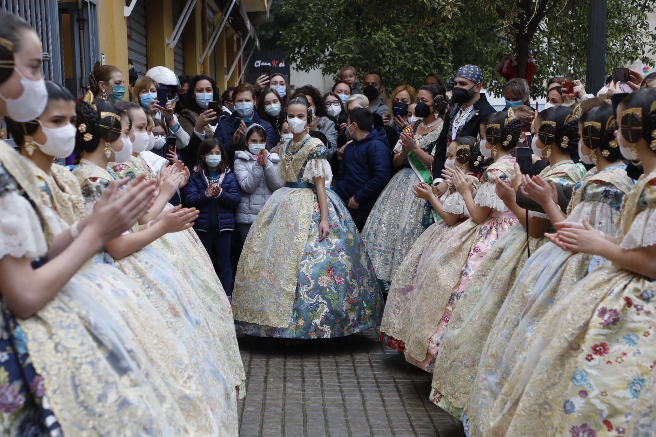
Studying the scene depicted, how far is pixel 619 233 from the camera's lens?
2729mm

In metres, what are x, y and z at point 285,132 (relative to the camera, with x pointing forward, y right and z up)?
(6.62, -0.40, 0.79)

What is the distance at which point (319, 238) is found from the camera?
5.74 metres

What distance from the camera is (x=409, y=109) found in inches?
307

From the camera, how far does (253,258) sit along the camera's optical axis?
19.2 ft

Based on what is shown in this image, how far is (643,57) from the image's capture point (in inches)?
496

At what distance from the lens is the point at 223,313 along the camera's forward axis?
4.32m

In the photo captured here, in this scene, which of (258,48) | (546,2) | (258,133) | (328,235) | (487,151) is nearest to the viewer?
(487,151)

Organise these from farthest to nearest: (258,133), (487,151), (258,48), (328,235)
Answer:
(258,48) → (258,133) → (328,235) → (487,151)

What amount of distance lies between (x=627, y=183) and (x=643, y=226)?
1.92 ft

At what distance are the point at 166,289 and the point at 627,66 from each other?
13.1 metres

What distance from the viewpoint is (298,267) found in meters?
5.65

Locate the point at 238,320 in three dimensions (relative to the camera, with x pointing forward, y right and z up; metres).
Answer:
(5.85, -0.73, -0.83)

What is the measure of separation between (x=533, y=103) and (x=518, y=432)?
1233 centimetres

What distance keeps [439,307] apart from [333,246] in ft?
4.25

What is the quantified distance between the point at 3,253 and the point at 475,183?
3.66 m

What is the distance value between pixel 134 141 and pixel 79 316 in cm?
228

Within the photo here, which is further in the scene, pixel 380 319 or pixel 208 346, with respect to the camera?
pixel 380 319

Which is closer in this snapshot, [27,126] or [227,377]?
[27,126]

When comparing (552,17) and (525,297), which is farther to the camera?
(552,17)

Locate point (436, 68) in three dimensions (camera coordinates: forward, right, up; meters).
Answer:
(13.20, 1.99, 2.76)

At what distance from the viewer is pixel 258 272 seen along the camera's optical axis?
5793 millimetres

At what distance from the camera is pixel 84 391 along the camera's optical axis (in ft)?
6.82
